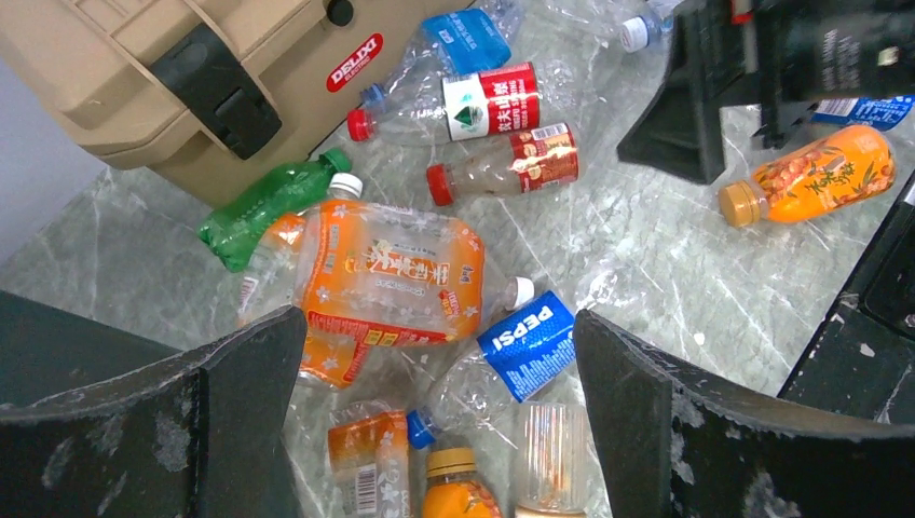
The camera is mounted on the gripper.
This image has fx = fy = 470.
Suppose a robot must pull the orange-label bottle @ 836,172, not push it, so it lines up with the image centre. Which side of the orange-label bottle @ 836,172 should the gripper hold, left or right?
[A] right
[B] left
[B]
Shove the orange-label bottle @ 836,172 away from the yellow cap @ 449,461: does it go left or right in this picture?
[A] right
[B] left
[A]
